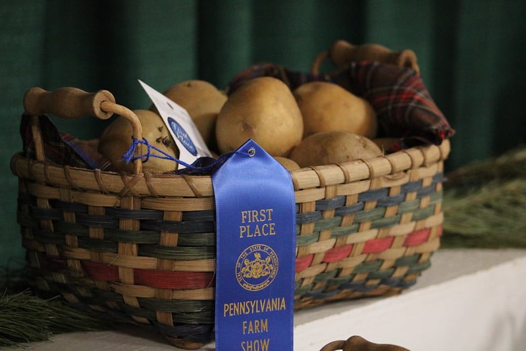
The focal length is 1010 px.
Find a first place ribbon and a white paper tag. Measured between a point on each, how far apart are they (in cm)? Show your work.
First place ribbon: pixel (253, 252), depth ≈ 67.7 cm
White paper tag: pixel (179, 127), depth ≈ 74.2 cm
Difference across the image ≈ 10.3 cm
Depth difference = 74.2 − 67.7 = 6.5 cm
Straight-line distance = √(difference across the image² + depth difference²) = √(10.3² + 6.5²) = 12.2 cm
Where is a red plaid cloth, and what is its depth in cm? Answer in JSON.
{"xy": [380, 91], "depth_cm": 85.5}
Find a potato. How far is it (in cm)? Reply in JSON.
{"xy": [334, 149], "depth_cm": 74.9}
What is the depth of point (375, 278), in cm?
78.5
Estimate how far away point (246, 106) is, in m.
0.762
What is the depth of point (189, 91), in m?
0.819
